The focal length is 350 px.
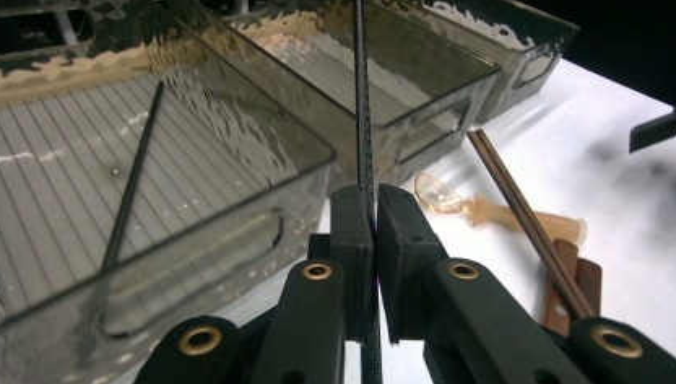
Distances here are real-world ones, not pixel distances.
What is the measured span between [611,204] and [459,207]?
5.97 inches

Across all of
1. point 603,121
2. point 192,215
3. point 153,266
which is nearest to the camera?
point 153,266

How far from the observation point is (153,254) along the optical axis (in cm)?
12.2

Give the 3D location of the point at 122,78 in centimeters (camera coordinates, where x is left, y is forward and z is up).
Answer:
(19.2, 31.1, 10.1)

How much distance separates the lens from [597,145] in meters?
0.364

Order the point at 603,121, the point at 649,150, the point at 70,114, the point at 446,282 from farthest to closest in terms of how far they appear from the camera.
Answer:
the point at 603,121 > the point at 649,150 > the point at 70,114 > the point at 446,282

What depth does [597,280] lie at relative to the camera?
22.9 centimetres

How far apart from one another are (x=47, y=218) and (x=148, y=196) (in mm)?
55

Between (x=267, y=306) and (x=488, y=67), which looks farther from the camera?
(x=488, y=67)

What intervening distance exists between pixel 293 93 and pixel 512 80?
8.61 inches

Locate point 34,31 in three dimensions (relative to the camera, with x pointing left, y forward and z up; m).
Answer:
(0.228, 0.262, 0.120)

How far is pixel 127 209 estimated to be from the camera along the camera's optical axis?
0.726 ft

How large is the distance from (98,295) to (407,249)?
4.15 inches

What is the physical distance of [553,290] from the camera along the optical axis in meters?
0.219

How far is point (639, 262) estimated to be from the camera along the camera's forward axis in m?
0.262

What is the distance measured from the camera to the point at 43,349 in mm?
115

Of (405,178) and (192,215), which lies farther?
(405,178)

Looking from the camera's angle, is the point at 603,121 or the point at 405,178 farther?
the point at 603,121

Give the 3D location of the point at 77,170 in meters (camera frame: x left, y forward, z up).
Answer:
(0.176, 0.235, 0.015)

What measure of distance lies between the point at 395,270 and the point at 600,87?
1.746 feet

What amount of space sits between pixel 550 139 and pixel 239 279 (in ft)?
1.099

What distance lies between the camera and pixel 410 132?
0.735ft

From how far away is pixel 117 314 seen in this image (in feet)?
0.430
